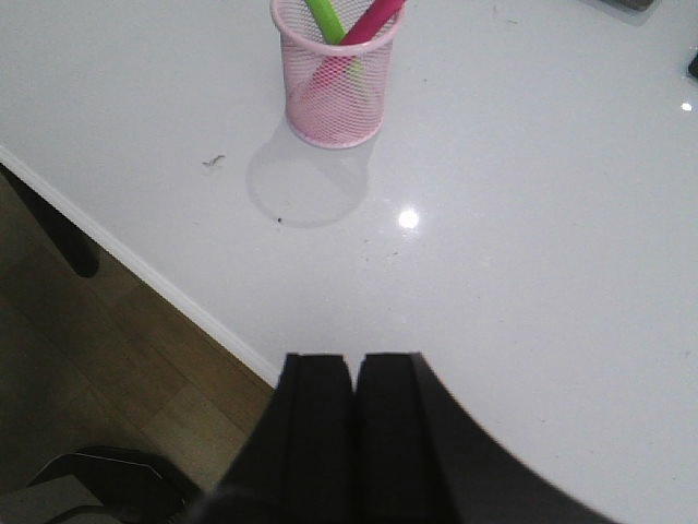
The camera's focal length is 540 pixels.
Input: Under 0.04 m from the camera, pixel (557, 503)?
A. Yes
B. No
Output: B
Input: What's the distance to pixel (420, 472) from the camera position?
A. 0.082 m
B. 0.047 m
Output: A
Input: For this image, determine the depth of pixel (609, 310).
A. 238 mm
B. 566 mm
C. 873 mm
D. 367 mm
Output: D
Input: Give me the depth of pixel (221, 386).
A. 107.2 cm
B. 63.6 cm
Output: A
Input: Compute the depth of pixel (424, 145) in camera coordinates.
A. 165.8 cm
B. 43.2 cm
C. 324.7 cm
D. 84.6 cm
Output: B
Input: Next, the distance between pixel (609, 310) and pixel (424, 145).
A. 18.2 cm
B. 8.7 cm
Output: A
